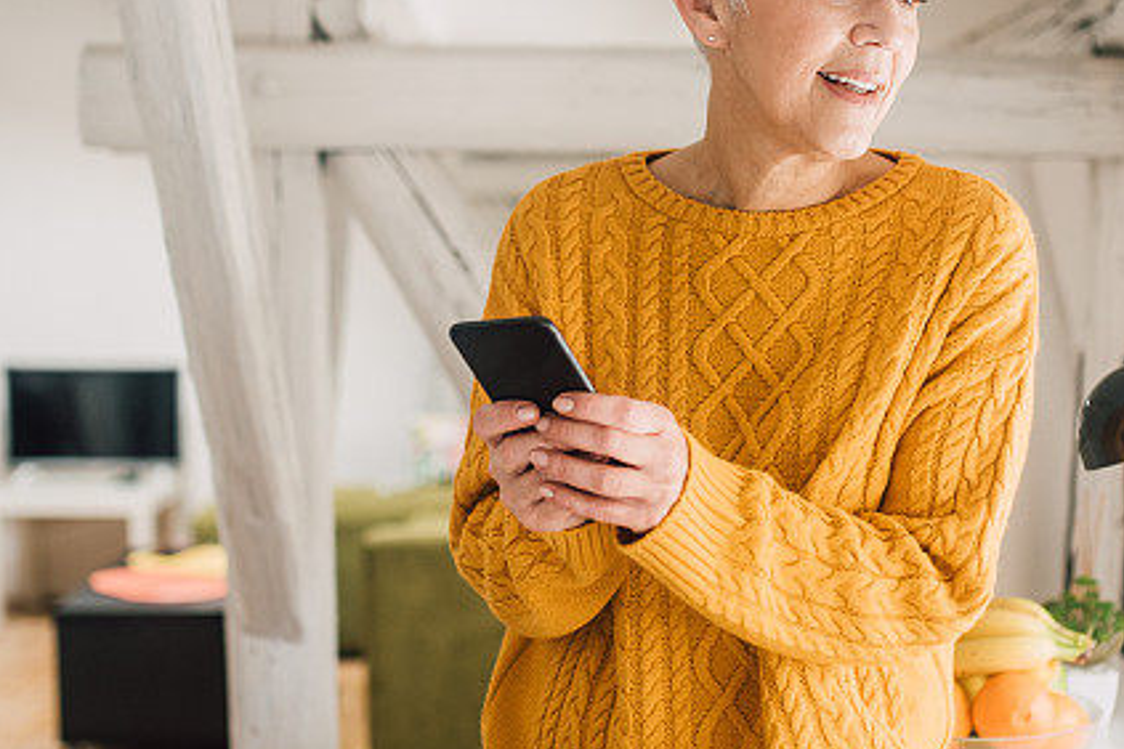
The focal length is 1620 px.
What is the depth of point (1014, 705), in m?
1.764
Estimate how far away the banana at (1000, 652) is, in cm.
181.9
